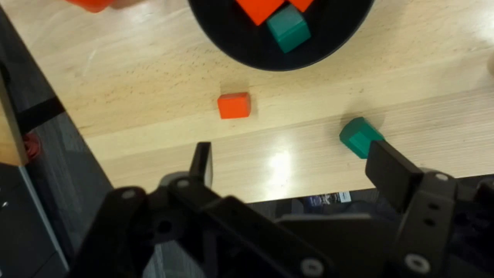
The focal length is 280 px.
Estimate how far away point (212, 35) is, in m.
0.28
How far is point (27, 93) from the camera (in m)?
1.46
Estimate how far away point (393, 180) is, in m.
0.14
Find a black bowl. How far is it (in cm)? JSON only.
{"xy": [335, 16], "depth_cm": 28.7}
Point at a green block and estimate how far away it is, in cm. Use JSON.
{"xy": [287, 24], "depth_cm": 28.5}
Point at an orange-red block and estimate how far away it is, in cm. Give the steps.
Pixel: (234, 102)
Opposite edges: (218, 107), (250, 104)
Size in the image = sqrt((250 - 218)**2 + (107 - 104)**2) = 32 px
Real size ~ 4.1 cm
Depth = focal length * real size / size in the image = 280 * 4.1 / 32 = 35.9 cm
